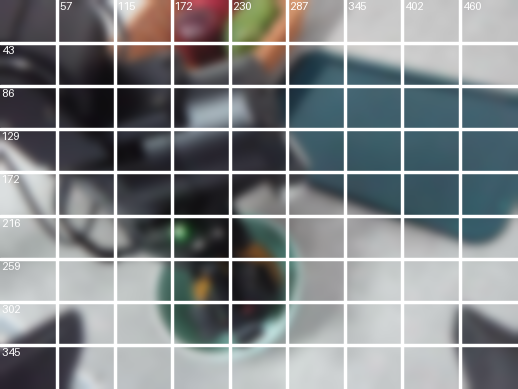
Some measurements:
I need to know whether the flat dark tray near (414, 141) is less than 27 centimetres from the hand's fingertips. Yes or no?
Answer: no
